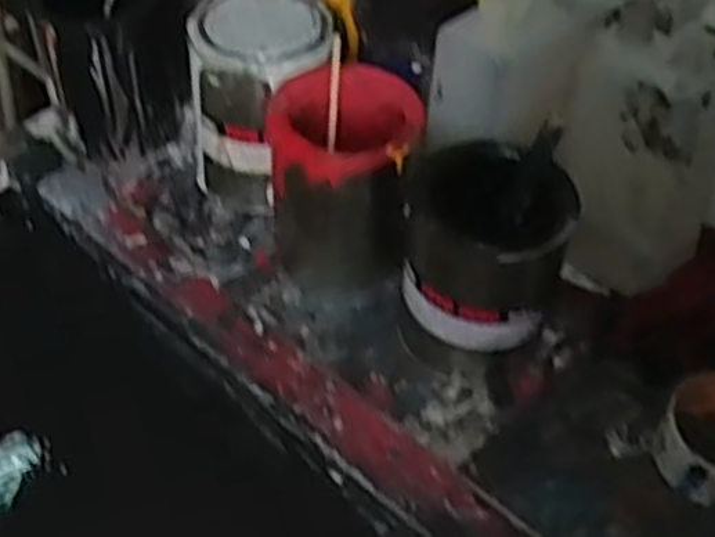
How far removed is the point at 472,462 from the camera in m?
0.630

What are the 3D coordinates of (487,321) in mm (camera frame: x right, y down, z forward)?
(85, 35, 619)

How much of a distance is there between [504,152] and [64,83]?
366mm

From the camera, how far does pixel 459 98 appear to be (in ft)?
2.122

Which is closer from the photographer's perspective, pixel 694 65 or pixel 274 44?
pixel 694 65

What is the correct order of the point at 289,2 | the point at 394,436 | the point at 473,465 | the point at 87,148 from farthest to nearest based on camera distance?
the point at 87,148
the point at 289,2
the point at 473,465
the point at 394,436

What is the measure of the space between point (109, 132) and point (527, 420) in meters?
0.408

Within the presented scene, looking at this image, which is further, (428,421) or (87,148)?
(87,148)

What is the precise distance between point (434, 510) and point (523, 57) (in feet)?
1.016

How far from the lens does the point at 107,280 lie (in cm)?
68.4

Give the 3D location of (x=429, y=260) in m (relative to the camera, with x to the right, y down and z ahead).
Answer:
(0.046, -0.005, 0.613)

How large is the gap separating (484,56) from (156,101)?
0.317 meters

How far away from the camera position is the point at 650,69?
605mm

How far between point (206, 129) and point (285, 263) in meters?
0.120

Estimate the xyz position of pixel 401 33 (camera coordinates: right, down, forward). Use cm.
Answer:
(3.5, -18.3, 74.1)

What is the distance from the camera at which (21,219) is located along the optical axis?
72.9 cm

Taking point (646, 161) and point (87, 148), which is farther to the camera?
point (87, 148)

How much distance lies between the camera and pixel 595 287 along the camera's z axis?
0.736 m

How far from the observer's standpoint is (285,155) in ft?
2.130

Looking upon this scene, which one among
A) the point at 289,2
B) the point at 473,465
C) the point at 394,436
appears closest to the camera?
the point at 394,436

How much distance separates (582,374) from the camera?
68.2 centimetres

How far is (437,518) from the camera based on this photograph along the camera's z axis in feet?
1.753

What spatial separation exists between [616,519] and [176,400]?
29.5 cm
